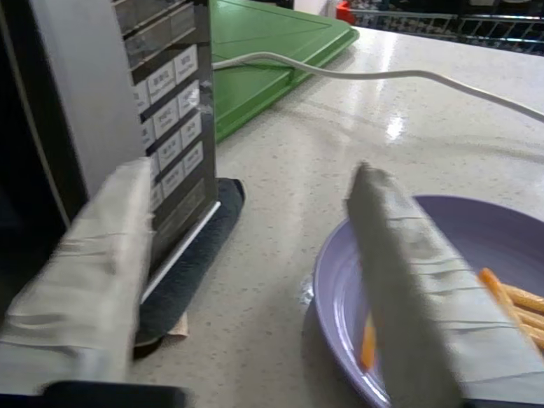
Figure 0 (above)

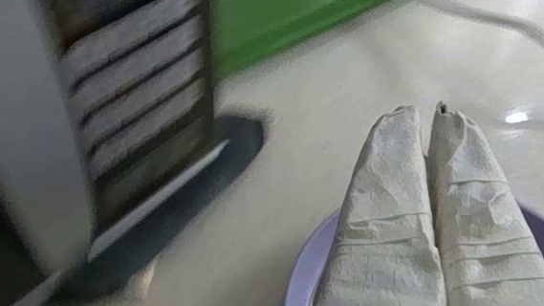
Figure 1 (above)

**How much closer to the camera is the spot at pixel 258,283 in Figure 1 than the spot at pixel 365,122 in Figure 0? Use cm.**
9.9

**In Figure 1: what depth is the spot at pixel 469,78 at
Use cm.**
49.1

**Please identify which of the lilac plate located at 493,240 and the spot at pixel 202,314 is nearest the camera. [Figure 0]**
spot at pixel 202,314

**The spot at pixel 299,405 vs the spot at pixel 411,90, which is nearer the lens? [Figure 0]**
spot at pixel 299,405

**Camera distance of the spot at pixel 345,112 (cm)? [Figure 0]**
49.3

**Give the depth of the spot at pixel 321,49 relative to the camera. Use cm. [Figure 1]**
51.3

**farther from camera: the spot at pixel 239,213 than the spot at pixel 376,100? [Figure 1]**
No.

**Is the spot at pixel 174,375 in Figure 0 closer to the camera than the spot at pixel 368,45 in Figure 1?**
Yes.

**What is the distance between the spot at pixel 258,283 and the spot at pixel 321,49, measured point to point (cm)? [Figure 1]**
21.8

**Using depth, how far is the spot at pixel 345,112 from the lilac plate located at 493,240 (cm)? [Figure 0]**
20.4

